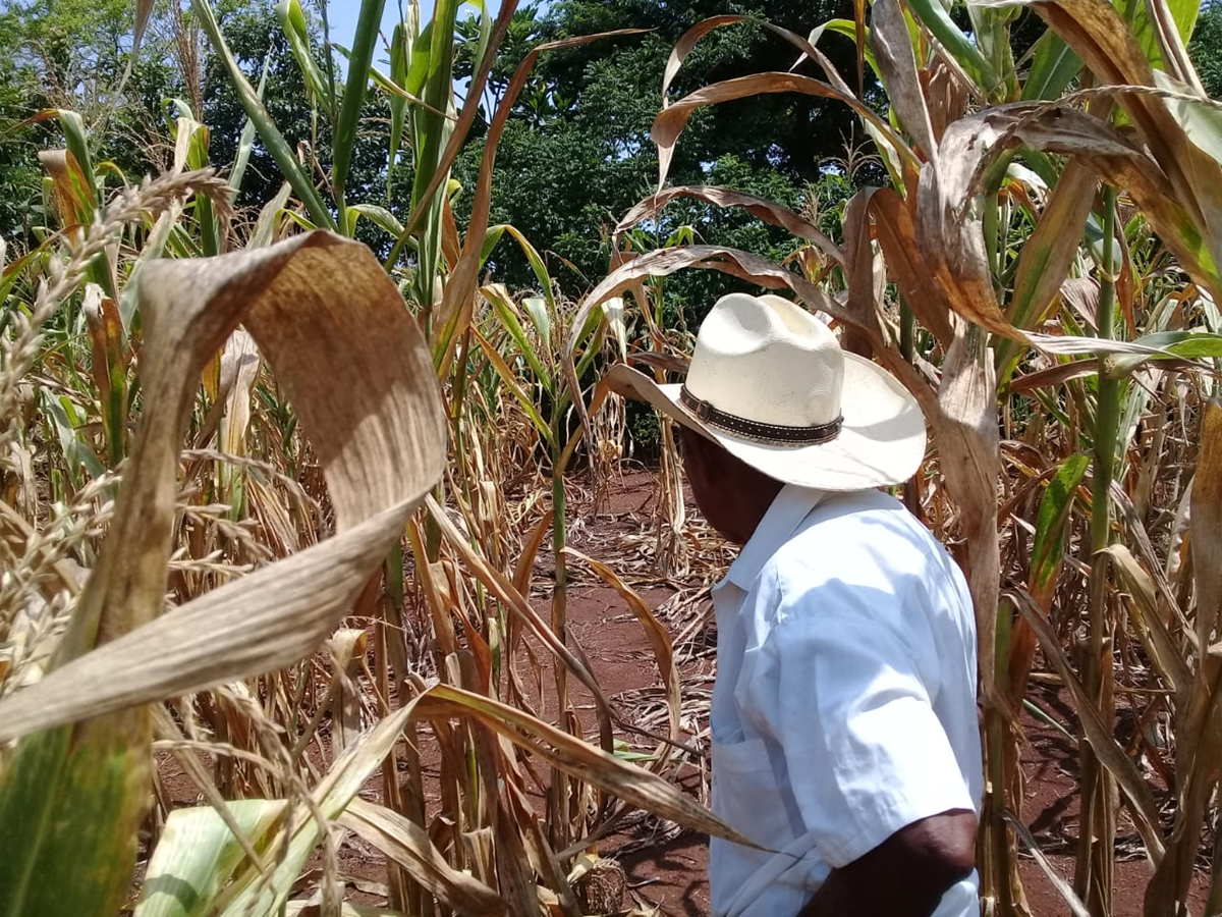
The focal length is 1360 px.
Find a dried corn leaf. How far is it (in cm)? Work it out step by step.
Location: (575, 757)
Opposite edges: (429, 689), (754, 845)
Size in the image = sqrt((754 - 429)^2 + (845 - 689)^2) = 361 px
Real size: about 31.7 cm
Distance from the camera = focal length * real size / size in the image = 1360 * 31.7 / 361 = 119.4 cm
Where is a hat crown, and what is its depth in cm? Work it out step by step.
Location: (768, 362)
Opposite edges: (697, 335), (841, 390)
Size in the image = sqrt((841 - 697)^2 + (390 - 335)^2) = 154 px
Real size: about 17.0 cm
Distance from the camera = focal length * real size / size in the image = 1360 * 17.0 / 154 = 150.1 cm
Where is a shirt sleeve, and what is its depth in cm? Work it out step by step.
Location: (855, 721)
Opposite edges: (819, 589), (887, 837)
Size in the image = sqrt((887 - 819)^2 + (837 - 589)^2) = 257 px
Real size: about 23.7 cm
Distance from the camera = focal length * real size / size in the image = 1360 * 23.7 / 257 = 125.4 cm
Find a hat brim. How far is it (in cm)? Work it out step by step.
Location: (833, 461)
Opposite edges: (609, 385), (924, 444)
Size in the image = sqrt((924 - 609)^2 + (444 - 385)^2) = 320 px
Real size: about 36.2 cm
Distance from the camera = focal length * real size / size in the image = 1360 * 36.2 / 320 = 153.9 cm
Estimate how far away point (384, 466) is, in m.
0.867
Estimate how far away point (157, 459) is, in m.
0.816
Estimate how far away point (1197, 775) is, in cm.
152.1
